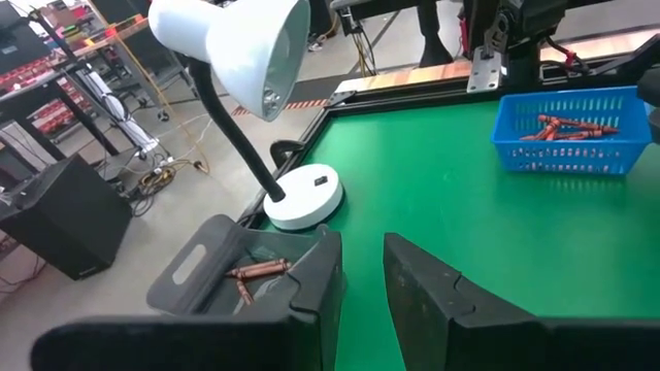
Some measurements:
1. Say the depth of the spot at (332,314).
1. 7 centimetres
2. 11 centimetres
1
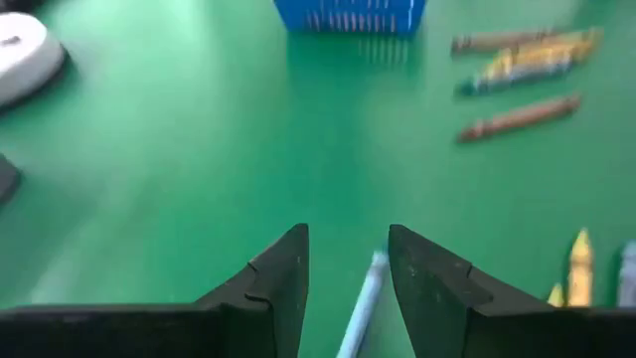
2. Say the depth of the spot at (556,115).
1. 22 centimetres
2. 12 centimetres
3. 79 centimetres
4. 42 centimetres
1
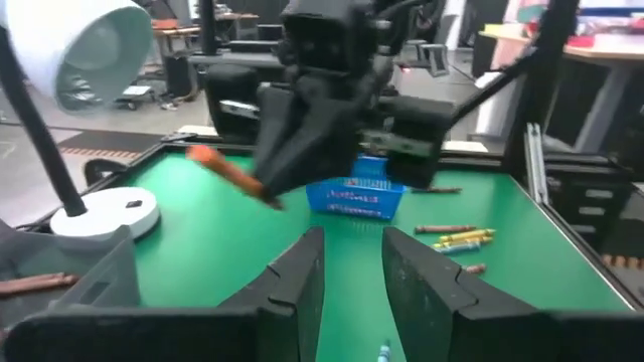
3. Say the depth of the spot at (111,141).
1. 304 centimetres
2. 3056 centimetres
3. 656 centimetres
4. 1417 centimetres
1
